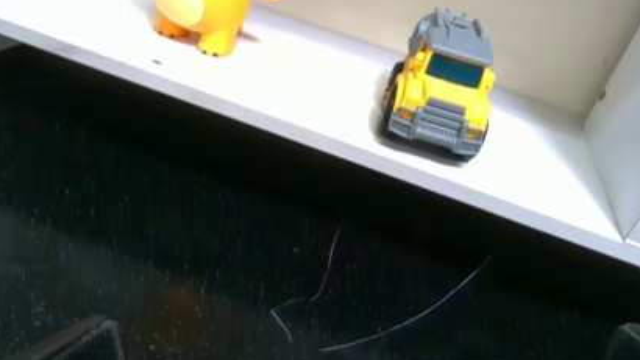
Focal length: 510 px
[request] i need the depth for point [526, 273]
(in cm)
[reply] 39.9 cm
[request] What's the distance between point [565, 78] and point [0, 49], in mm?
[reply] 522 mm
